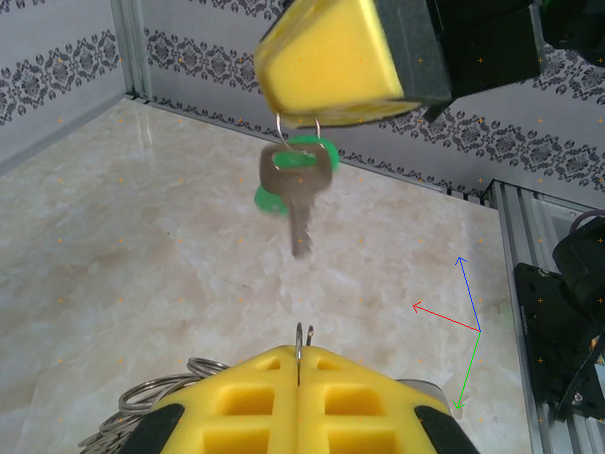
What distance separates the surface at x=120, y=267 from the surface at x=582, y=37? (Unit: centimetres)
~44.9 cm
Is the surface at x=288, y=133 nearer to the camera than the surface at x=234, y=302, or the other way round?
the surface at x=234, y=302
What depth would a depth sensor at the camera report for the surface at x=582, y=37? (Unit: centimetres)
~18.7 cm
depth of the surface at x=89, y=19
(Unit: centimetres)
~62.6 cm
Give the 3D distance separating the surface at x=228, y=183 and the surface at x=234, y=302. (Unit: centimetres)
~21.8 cm
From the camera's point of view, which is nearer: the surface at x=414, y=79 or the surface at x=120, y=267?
the surface at x=414, y=79
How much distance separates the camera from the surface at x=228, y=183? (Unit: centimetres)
~56.9 cm
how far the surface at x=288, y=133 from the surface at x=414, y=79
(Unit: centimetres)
~65.4 cm
